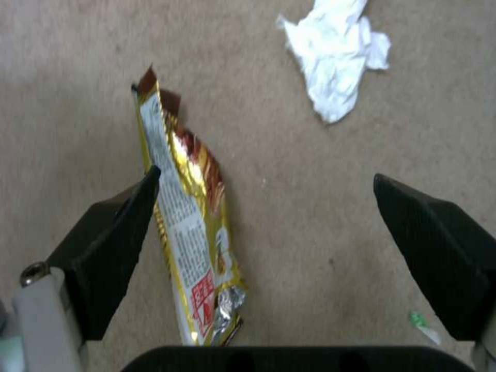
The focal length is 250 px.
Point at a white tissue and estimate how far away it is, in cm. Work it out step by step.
Location: (333, 43)
Edges: (302, 70), (385, 34)
Apparent span = √((385 - 302)² + (70 - 34)²) = 90 px
Actual span ≈ 8.6 cm
Distance from the camera = focal length × actual span / apparent span = 250 × 8.6 / 90 = 23.9 cm
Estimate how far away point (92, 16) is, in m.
0.270
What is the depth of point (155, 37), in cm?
25.3
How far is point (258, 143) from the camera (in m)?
0.215
